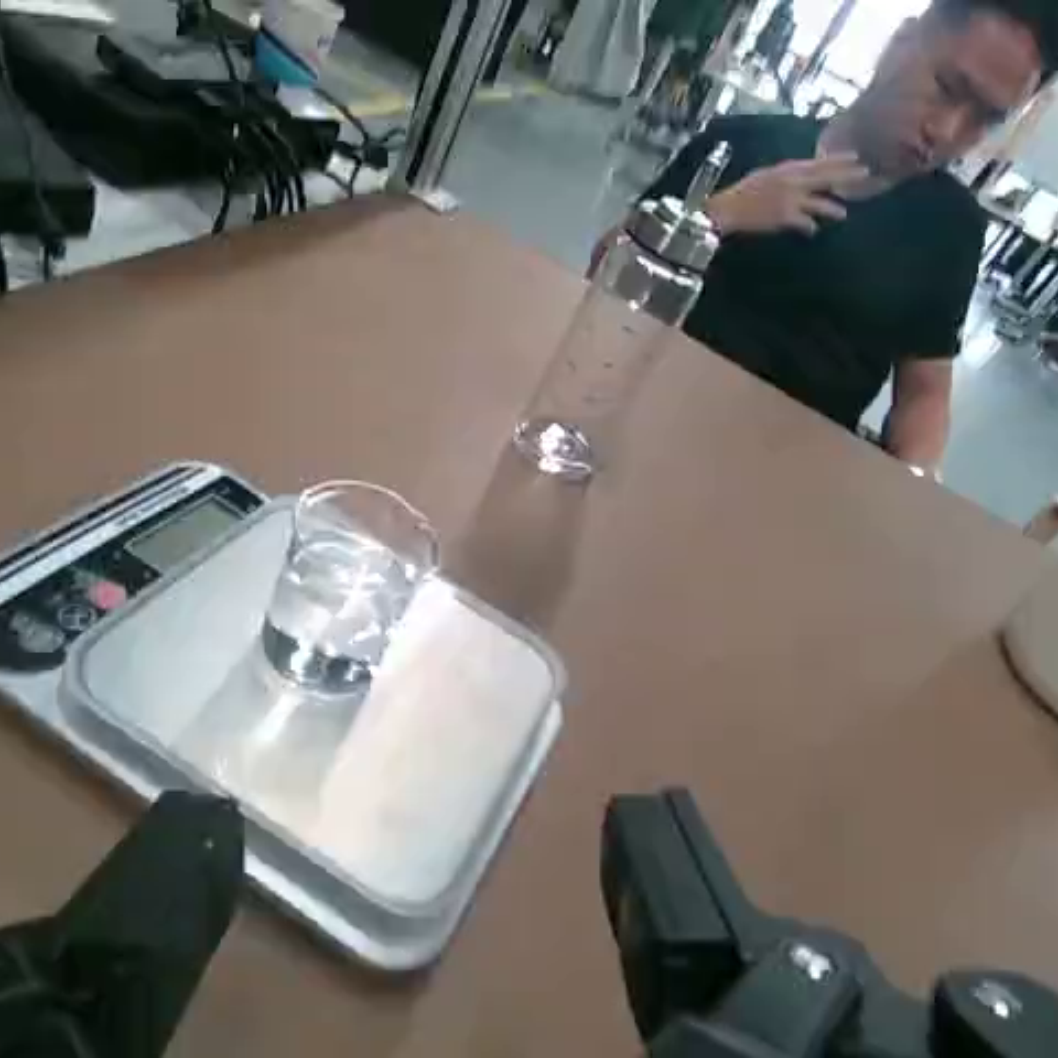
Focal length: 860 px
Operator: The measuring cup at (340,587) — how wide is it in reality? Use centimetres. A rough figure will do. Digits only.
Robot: 4
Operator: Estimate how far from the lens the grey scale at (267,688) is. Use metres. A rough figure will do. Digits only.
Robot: 0.30
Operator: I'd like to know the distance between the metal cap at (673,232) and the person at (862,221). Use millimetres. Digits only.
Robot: 869
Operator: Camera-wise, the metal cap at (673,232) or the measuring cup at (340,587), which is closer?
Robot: measuring cup
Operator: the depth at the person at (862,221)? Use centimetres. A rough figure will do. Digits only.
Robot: 117
